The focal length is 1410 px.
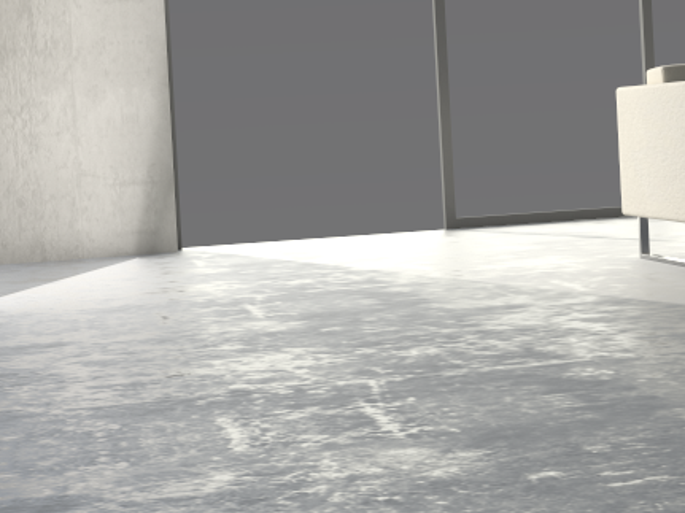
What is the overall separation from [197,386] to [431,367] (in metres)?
0.48

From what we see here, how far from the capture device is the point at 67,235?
6024 millimetres

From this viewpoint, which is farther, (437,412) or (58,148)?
(58,148)

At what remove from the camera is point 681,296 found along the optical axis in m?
3.82

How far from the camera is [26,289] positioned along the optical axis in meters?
4.91

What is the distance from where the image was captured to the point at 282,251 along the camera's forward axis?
5.87 meters

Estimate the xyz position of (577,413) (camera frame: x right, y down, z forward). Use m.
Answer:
(0.40, 0.27, 2.41)

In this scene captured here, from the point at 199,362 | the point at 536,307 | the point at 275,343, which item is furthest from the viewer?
the point at 536,307

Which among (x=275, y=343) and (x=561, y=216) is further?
(x=561, y=216)

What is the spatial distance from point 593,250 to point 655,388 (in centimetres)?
266

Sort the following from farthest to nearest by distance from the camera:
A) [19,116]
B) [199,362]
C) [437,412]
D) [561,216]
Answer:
[561,216] → [19,116] → [199,362] → [437,412]

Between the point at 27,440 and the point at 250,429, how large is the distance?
0.38 metres

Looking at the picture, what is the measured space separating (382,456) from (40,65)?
13.6ft

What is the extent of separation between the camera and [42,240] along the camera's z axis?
6004 millimetres

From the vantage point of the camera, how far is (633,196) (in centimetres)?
472

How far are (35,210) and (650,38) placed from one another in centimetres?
297

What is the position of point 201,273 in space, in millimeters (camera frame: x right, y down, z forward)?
(-511, 61, 5130)

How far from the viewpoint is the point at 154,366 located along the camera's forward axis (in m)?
3.15

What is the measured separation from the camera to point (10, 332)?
384 cm

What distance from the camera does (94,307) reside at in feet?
14.1

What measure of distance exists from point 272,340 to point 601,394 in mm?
1077

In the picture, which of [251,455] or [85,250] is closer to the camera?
[251,455]

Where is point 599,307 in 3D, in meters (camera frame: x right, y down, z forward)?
(0.67, 0.13, 3.69)
